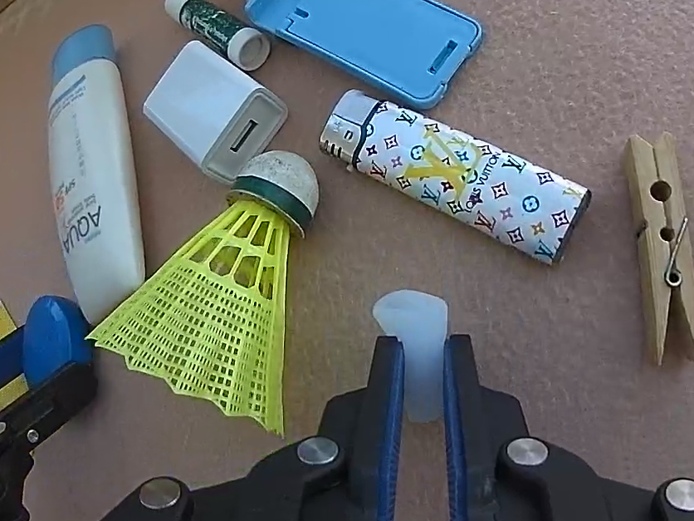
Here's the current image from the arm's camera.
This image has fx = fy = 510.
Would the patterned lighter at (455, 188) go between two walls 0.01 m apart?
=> No
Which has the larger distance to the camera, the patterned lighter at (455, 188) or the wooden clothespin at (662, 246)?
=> The more distant is the patterned lighter.
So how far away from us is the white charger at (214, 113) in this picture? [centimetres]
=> Estimated at 15.6 cm.
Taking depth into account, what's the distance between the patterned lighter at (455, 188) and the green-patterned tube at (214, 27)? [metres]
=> Estimated: 0.119 m.
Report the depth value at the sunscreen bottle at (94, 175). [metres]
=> It's 0.169 m away.
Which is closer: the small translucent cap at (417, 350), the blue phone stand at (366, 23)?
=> The small translucent cap, by the look of it.
